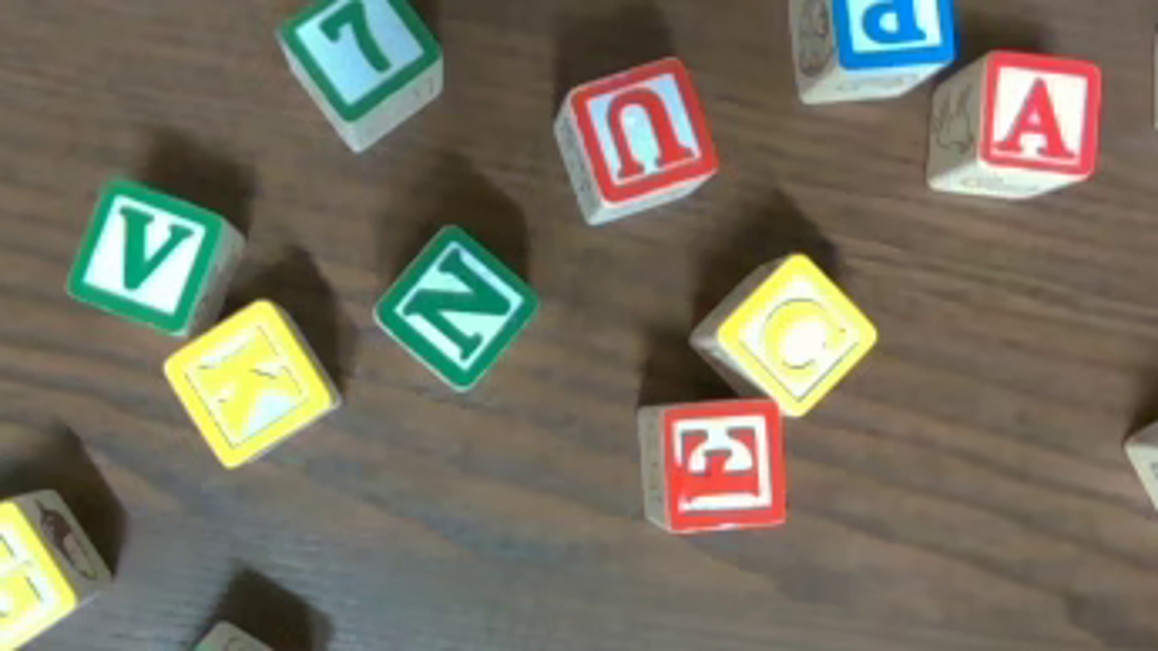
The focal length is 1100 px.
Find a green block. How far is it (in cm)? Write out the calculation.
Pixel: (458, 303)
Edge pixels: (415, 357), (498, 261)
Span in pixels = √((498 - 415)² + (357 - 261)²) = 127 px
Actual span ≈ 3.0 cm
Distance = focal length × actual span / span in pixels = 1100 × 3.0 / 127 = 26.0 cm
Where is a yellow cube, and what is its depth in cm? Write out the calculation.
Pixel: (787, 337)
Edge pixels: (736, 387), (834, 290)
Span in pixels = √((834 - 736)² + (387 - 290)²) = 138 px
Actual span ≈ 3.3 cm
Distance = focal length × actual span / span in pixels = 1100 × 3.3 / 138 = 26.3 cm
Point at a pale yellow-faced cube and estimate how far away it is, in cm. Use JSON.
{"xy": [11, 572], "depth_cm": 25.3}
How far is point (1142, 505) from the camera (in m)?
0.30
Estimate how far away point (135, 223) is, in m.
0.26
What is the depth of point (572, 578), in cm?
29.0
